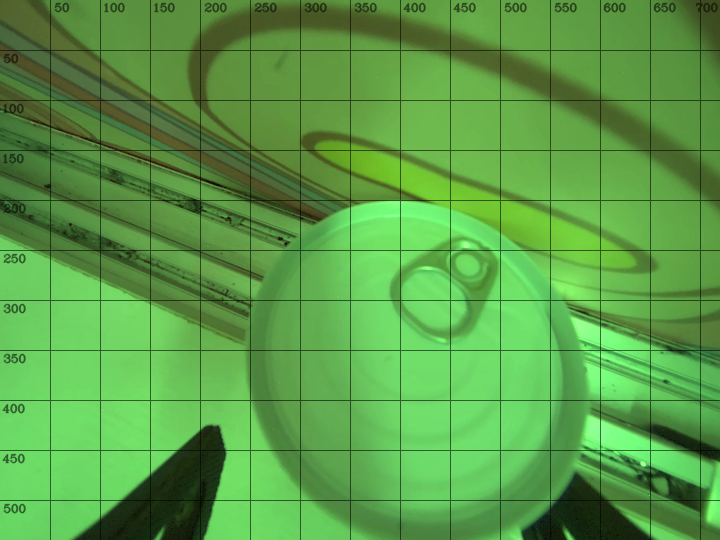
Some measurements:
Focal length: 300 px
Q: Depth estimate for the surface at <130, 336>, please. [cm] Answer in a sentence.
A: The depth of the surface at <130, 336> is 13.7 centimeters.
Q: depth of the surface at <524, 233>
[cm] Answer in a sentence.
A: The distance between the lens and the surface at <524, 233> is 8.4 centimeters.
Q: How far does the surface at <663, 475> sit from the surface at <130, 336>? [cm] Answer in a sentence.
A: The segment joining the surface at <130, 336> and the surface at <663, 475> has a length of 22.5 centimeters.
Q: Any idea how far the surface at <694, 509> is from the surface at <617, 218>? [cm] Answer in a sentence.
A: The surface at <694, 509> and the surface at <617, 218> are 12.9 centimeters apart.
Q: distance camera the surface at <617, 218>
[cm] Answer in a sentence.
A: The camera sees the surface at <617, 218> at a depth of 5.9 centimeters.
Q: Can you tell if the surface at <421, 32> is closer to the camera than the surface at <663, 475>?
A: yep
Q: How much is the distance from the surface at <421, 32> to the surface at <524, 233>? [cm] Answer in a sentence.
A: As the crow flies, the surface at <421, 32> to the surface at <524, 233> is 6.4 centimeters.
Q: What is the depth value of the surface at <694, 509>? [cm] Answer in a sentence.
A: The depth of the surface at <694, 509> is 11.1 centimeters.
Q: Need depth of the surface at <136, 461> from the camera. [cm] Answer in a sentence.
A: In this image, the depth of the surface at <136, 461> is roughly 12.9 centimeters.
